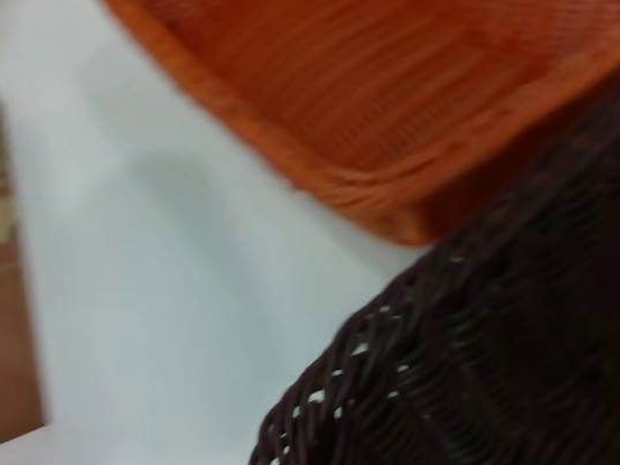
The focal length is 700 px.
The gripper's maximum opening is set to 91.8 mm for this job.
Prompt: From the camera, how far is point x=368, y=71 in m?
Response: 0.393 metres

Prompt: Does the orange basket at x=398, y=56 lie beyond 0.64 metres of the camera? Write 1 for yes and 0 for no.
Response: 0

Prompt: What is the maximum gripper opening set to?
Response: 91.8 mm

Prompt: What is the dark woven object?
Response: A dark woven basket

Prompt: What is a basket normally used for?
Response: It is used for holding, storing or carrying things.

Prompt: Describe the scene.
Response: Two baskets rest on a plain white surface, an orange one at the top and a dark woven one at the lower right. The picture is blurry, and a brownish area shows past the surface at the left edge.

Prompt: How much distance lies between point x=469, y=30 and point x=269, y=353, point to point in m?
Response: 0.212 metres

